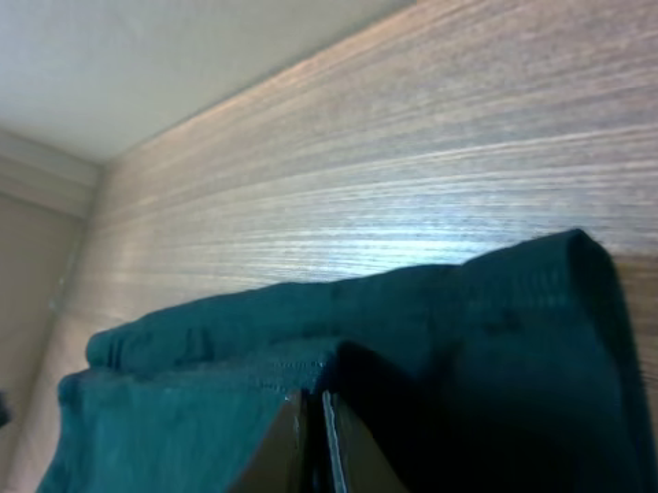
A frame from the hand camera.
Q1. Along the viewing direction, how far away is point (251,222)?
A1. 12.8 inches.

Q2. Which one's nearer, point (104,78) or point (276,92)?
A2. Point (276,92).

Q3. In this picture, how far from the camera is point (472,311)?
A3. 6.5 inches.

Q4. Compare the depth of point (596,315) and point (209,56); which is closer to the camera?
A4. Point (596,315).

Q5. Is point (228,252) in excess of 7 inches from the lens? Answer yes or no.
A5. Yes.

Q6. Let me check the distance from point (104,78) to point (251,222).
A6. 9.9 inches.

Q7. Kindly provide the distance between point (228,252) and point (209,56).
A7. 6.3 inches.

